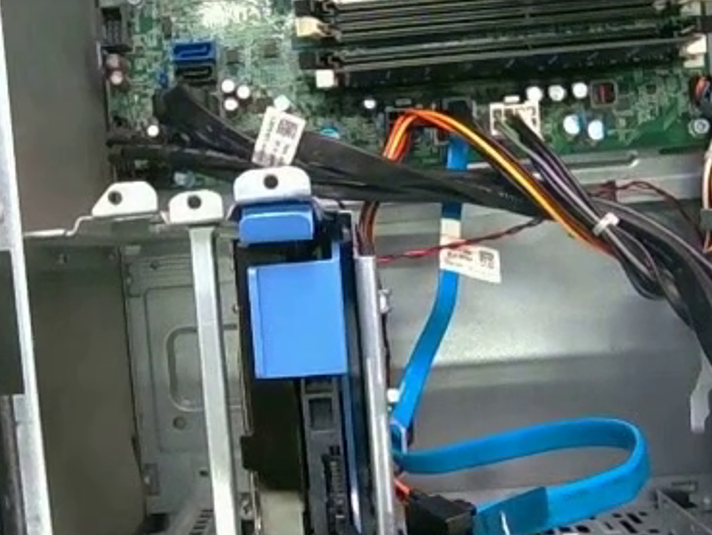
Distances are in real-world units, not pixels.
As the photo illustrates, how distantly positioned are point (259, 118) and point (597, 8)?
14.1 cm

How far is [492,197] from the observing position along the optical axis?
0.266 metres

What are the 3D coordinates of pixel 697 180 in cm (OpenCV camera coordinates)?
(14.1, -3.6, 32.5)

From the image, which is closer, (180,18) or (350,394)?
(350,394)

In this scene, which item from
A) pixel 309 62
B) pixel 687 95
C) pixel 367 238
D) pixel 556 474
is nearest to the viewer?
pixel 367 238

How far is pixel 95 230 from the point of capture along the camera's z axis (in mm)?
186

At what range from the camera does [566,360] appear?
338mm

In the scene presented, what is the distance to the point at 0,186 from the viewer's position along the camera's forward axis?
164 mm

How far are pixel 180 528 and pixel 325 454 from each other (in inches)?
5.45

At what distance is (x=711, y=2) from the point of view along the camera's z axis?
324 mm

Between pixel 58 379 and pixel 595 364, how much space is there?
8.76 inches

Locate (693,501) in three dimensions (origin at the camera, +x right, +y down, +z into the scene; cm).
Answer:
(14.4, 10.0, 33.3)

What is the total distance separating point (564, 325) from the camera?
33.7cm

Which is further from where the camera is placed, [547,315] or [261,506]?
[547,315]

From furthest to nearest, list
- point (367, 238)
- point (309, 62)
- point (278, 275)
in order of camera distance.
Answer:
1. point (309, 62)
2. point (367, 238)
3. point (278, 275)

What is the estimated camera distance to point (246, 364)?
0.180m

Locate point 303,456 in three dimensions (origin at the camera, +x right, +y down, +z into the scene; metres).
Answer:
(-0.013, 0.045, 0.182)

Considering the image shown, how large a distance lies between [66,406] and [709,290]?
0.200 meters

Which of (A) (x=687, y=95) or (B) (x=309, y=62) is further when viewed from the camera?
(A) (x=687, y=95)

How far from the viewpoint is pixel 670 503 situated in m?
0.309

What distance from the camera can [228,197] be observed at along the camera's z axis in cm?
32.3

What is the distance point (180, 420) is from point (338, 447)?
0.168m

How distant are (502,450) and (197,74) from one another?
189mm
